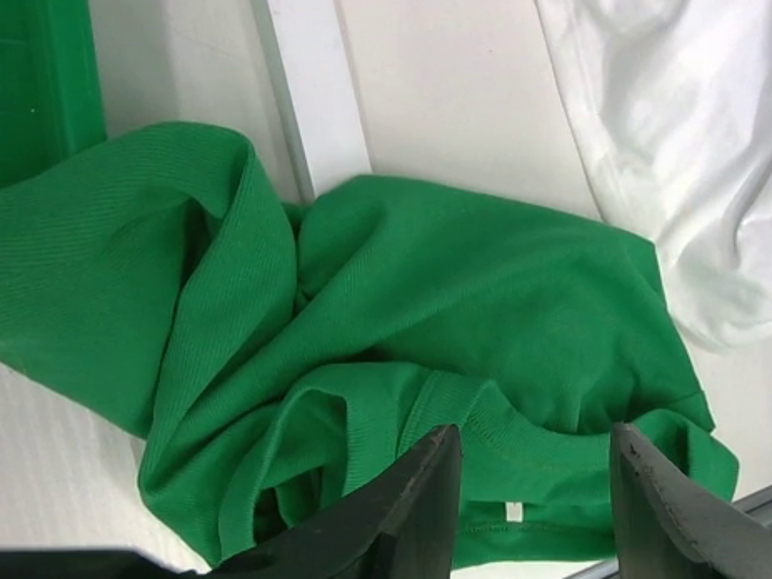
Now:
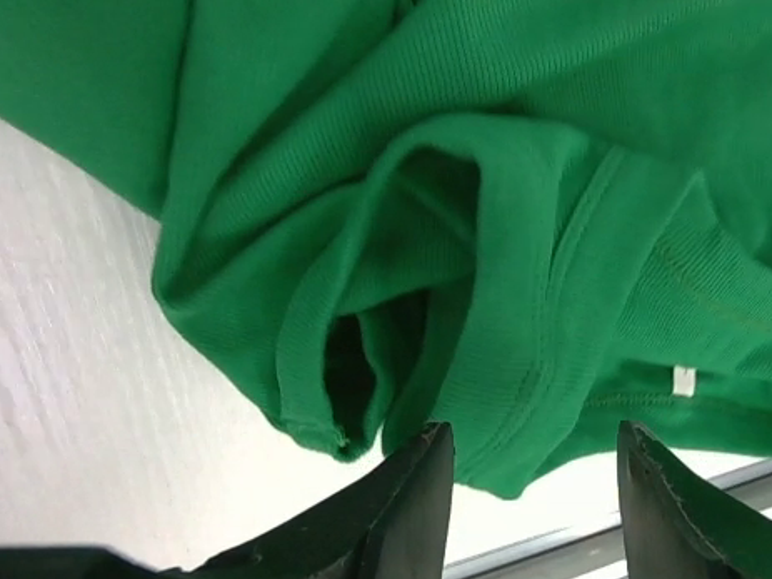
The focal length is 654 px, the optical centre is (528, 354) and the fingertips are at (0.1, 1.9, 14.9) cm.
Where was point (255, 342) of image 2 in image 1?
[204, 512]
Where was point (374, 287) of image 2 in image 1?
[285, 469]
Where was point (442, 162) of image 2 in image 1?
[323, 394]
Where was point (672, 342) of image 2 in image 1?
[492, 486]
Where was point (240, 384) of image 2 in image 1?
[192, 543]
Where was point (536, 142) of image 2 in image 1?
[381, 376]
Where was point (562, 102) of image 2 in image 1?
[404, 343]
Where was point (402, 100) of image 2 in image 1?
[300, 356]
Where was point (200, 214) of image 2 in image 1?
[173, 433]
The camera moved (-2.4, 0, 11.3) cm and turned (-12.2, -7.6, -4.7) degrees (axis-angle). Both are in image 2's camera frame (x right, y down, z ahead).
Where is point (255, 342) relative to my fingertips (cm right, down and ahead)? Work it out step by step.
Match in image 1: (204, 512)
Lens distortion: small
Without the rotation = (204, 512) rotated by (12.2, 7.6, 4.7) degrees = (307, 344)
Parallax in x = 307 - 255 = 52 px
Pixels from centre = 307 - 528 = -221 px
Depth = (focal length × move right - pixels from centre × move ahead) / parallax = (654 × (-2.4) - (-221) × 11.3) / 52 = (-1569.6 - (-2497.3)) / 52 = 927.7 / 52 = 17.8 cm
Right of the camera = (x - centre x) × depth / focal length = (255 - 528) × 17.8 / 654 = -7.4 cm
Down from the camera = (y - centre y) × depth / focal length = (342 - 354) × 17.8 / 654 = -0.3 cm
Offset = (right, down, depth) - fingertips = (-7.4, -0.3, 17.8) - (0.1, 1.9, 14.9) = (-7.5, -2.2, 2.9) cm
Would the fingertips close on that exact spot? no
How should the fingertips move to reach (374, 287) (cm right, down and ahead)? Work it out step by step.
Match in image 1: (285, 469)
Lens distortion: small, but the point shifts too little to triangulate reliably
Estimated depth ≈ 17.8 cm
Right of the camera = (x - centre x) × depth / focal length = (374 - 528) × 17.8 / 654 = -4.2 cm
Down from the camera = (y - centre y) × depth / focal length = (287 - 354) × 17.8 / 654 = -1.8 cm
Offset = (right, down, depth) - fingertips = (-4.2, -1.8, 17.8) - (0.1, 1.9, 14.9) = (-4.3, -3.7, 2.9) cm
Would the fingertips close on that exact spot? no
